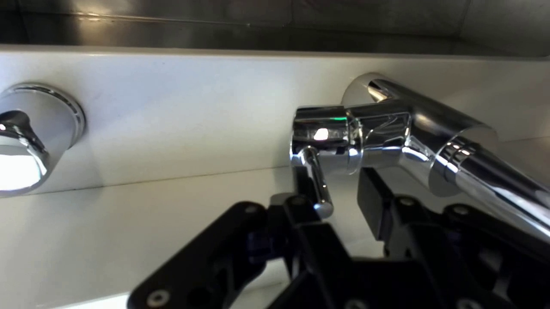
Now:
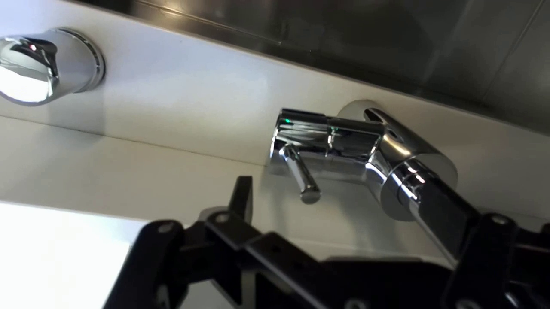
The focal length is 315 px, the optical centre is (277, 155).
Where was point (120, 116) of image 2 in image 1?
[116, 161]
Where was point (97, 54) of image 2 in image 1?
[69, 101]
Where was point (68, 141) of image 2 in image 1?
[69, 207]
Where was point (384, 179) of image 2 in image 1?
[427, 161]
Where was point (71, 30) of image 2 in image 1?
[30, 84]
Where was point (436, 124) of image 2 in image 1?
[437, 78]
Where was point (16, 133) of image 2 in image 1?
[6, 216]
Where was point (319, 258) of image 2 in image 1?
[370, 251]
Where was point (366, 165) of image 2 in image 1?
[403, 150]
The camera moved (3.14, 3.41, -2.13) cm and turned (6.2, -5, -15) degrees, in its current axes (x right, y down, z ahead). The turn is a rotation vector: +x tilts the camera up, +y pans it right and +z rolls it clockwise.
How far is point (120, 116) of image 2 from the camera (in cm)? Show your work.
Match in image 1: (116, 161)
Lens distortion: small
Corrected for the turn = (116, 161) rotated by (-6.2, 5, 15) degrees = (148, 157)
Shift in y = 157 - 116 = 41 px
Pixels from centre = 157 - 155 = 2 px
Depth = (focal length · move down - pixels from centre · move ahead) / shift = (315 · 3.41 - 2 · (-2.13)) / 41 = (1074.15 - (-4.26)) / 41 = 1078.41 / 41 = 26.3 cm
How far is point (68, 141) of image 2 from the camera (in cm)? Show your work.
Match in image 1: (69, 207)
Lens distortion: small
Corrected for the turn = (69, 207) rotated by (-6.2, 5, 15) degrees = (93, 188)
Shift in y = 188 - 141 = 47 px
Pixels from centre = 188 - 155 = 33 px
Depth = (focal length · move down - pixels from centre · move ahead) / shift = (315 · 3.41 - 33 · (-2.13)) / 47 = (1074.15 - (-70.29)) / 47 = 1144.44 / 47 = 24.3 cm
